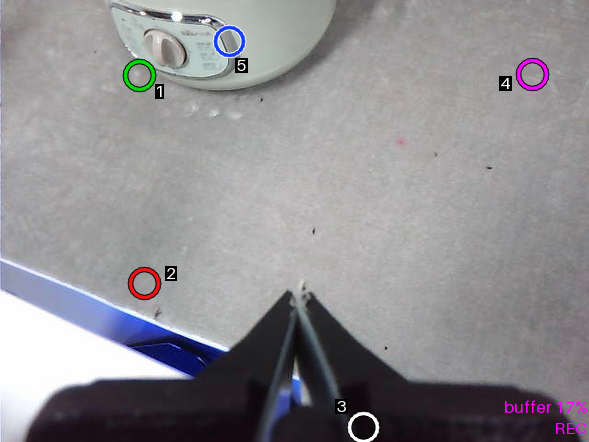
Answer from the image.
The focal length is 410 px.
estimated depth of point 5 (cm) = 37
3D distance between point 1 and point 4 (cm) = 43
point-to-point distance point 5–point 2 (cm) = 23
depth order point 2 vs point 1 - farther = point 1
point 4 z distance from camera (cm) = 45
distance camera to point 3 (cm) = 6
